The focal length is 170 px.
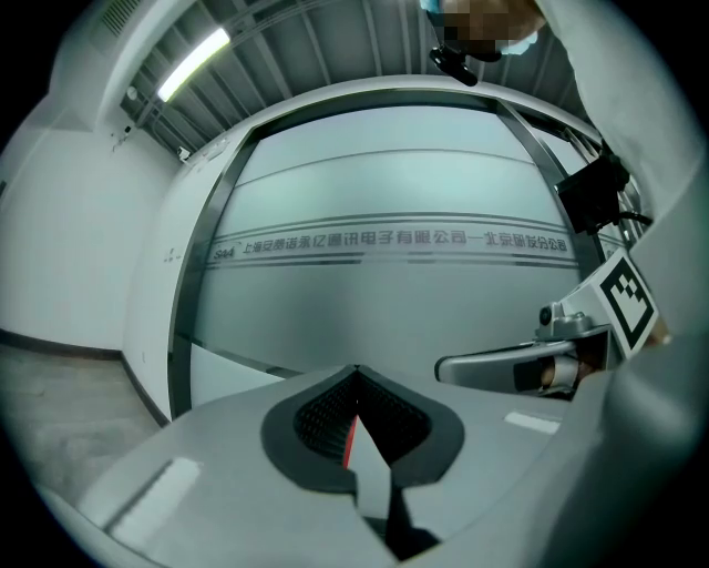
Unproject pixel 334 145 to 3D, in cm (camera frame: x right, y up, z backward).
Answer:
(-10.9, 78.3, -79.9)

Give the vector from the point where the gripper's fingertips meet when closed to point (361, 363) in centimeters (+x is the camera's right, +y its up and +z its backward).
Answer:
(1.9, -20.5, -39.0)

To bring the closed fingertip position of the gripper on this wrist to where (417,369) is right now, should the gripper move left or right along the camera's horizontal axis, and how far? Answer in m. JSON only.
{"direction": "right", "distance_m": 0.189}

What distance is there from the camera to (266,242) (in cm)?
71.1

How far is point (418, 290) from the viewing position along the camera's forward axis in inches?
20.42

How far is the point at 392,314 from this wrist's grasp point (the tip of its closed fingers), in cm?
42.8

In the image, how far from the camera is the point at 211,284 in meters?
0.745

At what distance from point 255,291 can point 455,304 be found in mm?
770

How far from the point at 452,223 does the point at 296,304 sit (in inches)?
25.72

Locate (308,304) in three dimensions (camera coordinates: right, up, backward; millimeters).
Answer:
(-161, -81, -589)

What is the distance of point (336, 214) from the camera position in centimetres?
66.0

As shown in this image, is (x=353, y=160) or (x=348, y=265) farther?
(x=353, y=160)

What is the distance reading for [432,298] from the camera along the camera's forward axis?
50.2cm

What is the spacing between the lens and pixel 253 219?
0.780 m

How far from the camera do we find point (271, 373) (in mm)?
557

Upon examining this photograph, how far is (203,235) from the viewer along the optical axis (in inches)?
30.98

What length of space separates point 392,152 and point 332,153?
12.75 inches

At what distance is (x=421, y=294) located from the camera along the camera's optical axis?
1.683 ft

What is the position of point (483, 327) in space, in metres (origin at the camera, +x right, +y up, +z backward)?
(0.415, -0.145, -0.442)

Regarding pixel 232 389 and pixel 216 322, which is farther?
pixel 216 322

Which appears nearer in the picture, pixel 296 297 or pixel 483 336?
pixel 483 336

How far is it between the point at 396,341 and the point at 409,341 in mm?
41

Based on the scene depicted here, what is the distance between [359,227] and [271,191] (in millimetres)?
585

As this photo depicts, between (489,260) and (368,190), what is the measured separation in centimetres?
54.5

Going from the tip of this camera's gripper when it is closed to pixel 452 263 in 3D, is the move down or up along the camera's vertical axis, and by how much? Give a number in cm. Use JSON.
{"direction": "up", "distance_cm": 11.7}

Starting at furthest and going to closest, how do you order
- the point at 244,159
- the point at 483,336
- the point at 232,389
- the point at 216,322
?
the point at 244,159, the point at 216,322, the point at 232,389, the point at 483,336

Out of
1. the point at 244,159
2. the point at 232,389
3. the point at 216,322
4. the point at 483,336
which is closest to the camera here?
the point at 483,336
